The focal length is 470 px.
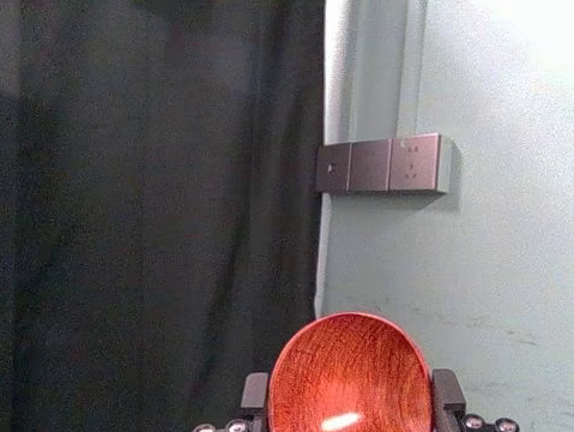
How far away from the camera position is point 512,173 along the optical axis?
63.9 cm

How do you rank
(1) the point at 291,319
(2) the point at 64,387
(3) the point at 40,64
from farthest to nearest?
(1) the point at 291,319 > (2) the point at 64,387 > (3) the point at 40,64

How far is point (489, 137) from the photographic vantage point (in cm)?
66.8

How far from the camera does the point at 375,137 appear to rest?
2.705 feet

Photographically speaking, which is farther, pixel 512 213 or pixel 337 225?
pixel 337 225

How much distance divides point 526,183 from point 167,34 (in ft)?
1.991

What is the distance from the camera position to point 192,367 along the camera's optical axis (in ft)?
2.774

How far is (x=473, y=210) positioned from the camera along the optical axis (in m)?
0.679

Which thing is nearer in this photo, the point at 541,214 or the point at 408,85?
the point at 541,214

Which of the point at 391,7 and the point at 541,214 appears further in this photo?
the point at 391,7

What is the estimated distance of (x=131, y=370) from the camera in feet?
2.653

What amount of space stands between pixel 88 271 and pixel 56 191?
13.4 centimetres

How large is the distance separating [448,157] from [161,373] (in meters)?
0.600

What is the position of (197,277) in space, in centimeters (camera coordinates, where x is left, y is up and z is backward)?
(15.6, -10.8, -83.8)

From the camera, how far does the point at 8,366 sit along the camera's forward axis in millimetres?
724

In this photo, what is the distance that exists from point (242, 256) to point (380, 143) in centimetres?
31.7

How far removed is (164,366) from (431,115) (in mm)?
617

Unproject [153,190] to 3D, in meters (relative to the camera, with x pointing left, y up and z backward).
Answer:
(0.220, 0.043, -0.800)

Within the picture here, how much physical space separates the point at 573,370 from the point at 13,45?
2.845 feet

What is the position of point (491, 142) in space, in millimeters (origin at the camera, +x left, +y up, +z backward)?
(-297, 107, -664)

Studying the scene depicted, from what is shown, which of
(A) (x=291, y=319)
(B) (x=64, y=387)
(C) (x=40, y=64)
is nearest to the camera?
(C) (x=40, y=64)

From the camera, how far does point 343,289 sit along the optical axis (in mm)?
863

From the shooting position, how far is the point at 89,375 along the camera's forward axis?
0.780 meters
